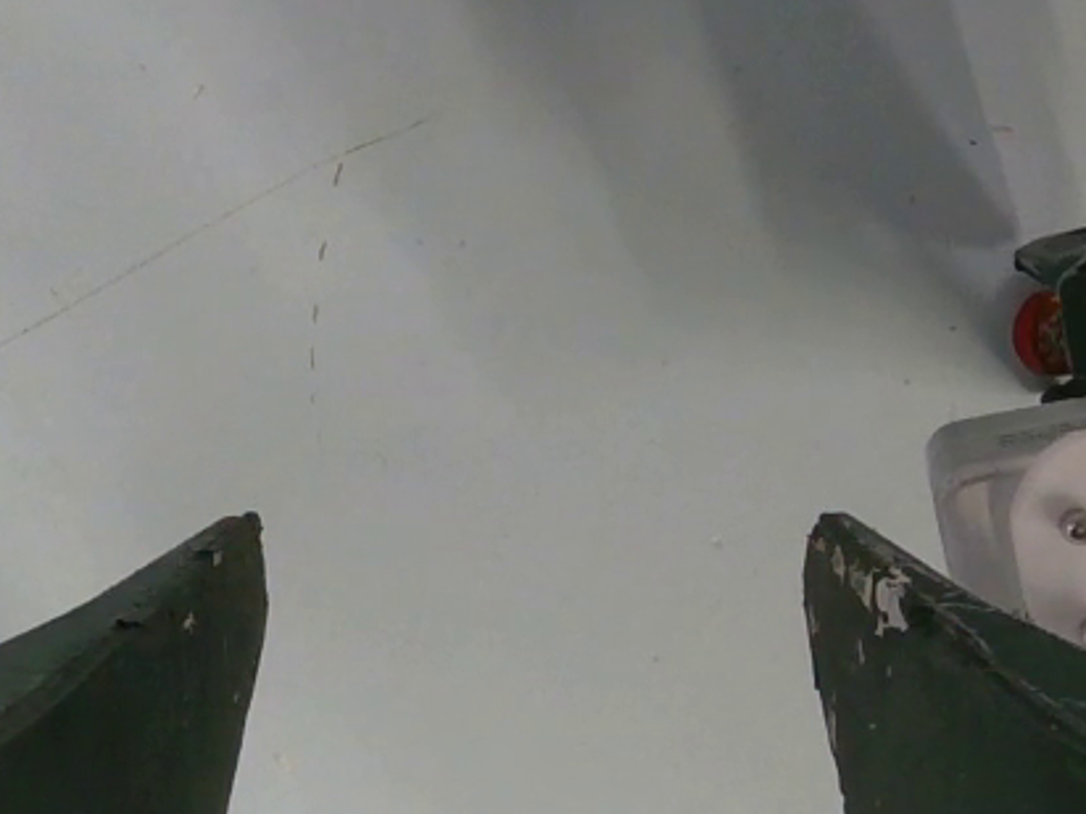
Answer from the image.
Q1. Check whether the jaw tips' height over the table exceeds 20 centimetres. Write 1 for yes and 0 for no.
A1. 0

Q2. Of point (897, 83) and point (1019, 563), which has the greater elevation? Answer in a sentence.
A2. The one that's higher is point (1019, 563).

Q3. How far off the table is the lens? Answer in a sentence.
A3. The lens's height over the table is 29.0 centimetres.

